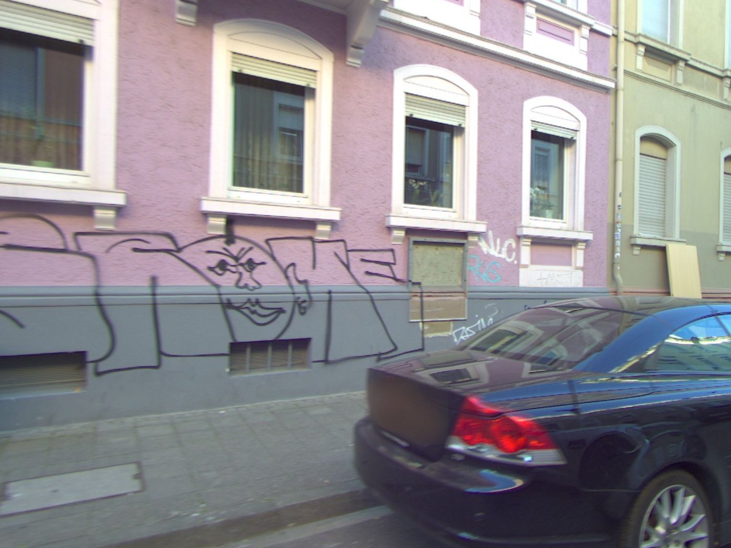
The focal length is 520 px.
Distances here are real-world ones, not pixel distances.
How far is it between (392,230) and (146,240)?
264 cm

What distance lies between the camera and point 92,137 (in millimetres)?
4935

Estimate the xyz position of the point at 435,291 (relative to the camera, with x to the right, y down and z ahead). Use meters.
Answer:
(0.89, 0.21, 6.53)

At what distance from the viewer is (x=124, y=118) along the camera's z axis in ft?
16.5

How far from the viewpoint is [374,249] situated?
6235 millimetres

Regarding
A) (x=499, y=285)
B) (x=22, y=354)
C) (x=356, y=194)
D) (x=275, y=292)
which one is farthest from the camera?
(x=499, y=285)

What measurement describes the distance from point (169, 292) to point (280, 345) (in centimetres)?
130

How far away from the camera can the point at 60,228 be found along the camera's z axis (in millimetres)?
4878

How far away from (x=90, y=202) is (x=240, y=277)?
148 centimetres

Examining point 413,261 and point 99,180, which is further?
point 413,261

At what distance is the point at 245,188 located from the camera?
5.69 m

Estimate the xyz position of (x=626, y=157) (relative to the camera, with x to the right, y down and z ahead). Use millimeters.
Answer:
(4355, -1866, 8250)

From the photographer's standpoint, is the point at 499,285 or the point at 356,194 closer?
the point at 356,194

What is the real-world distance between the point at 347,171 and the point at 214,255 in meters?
1.74

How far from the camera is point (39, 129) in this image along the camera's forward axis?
5.39m

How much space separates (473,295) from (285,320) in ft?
8.35

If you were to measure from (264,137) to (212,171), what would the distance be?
1.17 meters

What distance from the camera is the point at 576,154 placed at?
774cm

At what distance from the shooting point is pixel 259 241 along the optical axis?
560 centimetres

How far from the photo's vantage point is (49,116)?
5.45 m

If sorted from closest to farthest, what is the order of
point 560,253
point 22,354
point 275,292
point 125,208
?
point 22,354 → point 125,208 → point 275,292 → point 560,253

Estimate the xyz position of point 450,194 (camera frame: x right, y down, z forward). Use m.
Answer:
(1.16, -1.04, 6.94)

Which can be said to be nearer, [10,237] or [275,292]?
[10,237]
